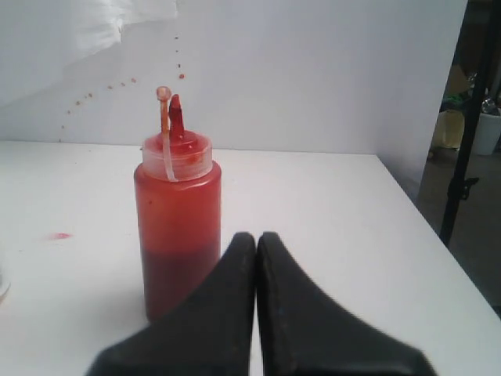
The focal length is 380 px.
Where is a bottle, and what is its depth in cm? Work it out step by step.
Location: (178, 175)
Edges: (137, 205), (220, 198)
Apparent size = √((220 - 137)² + (205 - 198)²) = 83 px
True size ≈ 6.5 cm
Distance from the camera = focal length × true size / apparent size = 380 × 6.5 / 83 = 29.8 cm
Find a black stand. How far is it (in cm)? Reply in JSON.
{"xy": [458, 192], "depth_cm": 75.2}
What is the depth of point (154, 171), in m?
0.289
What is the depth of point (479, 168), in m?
2.526
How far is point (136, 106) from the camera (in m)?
0.701
